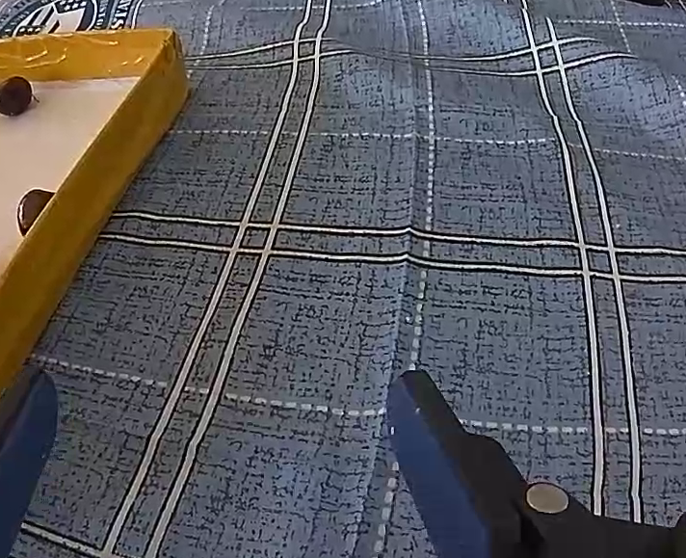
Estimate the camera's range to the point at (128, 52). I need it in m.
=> about 0.330 m
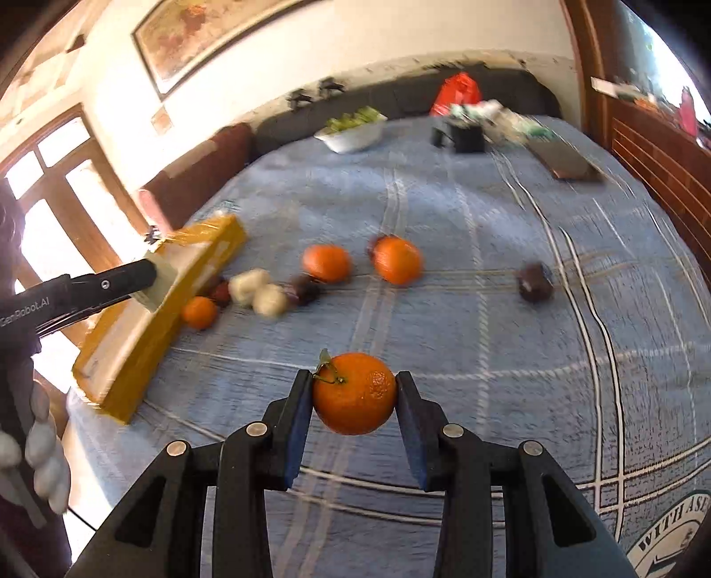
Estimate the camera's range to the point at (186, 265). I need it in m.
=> about 0.382 m
